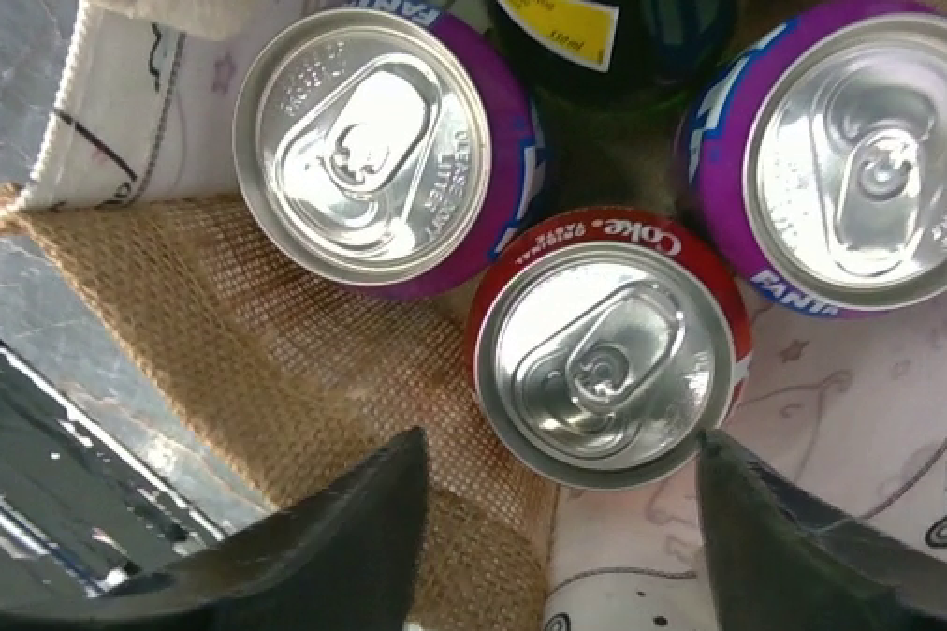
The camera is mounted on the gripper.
**How deep is the Coke can at <609, 334> relative to the fingertips, in the gripper's pointing direction?**
2.0 cm

**Tell me whether the Coke can at <609, 334> is left or right of the end effector.**
right

**Estimate the straight-line distance from the gripper tips to the bag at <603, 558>.**
2.4 cm

